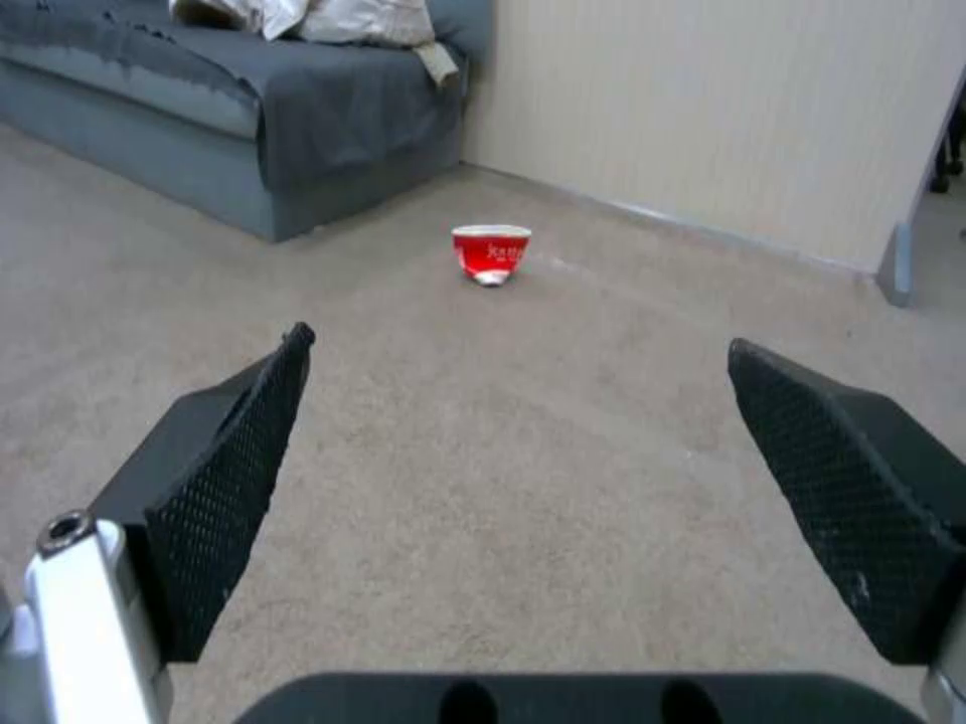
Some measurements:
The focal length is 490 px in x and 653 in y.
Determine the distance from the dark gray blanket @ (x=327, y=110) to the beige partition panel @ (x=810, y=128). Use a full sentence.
The segment joining the dark gray blanket @ (x=327, y=110) and the beige partition panel @ (x=810, y=128) has a length of 112cm.

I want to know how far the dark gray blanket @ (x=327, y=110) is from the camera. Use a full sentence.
From where the picture was taken, the dark gray blanket @ (x=327, y=110) is about 102cm away.

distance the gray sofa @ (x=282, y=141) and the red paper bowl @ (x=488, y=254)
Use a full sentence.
From the gray sofa @ (x=282, y=141) to the red paper bowl @ (x=488, y=254) it is 44cm.

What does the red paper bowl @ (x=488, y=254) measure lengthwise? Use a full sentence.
From one end to the other, the red paper bowl @ (x=488, y=254) is roughly 13cm.

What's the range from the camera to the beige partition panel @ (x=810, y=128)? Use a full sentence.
The distance from the camera to the beige partition panel @ (x=810, y=128) is 115cm.

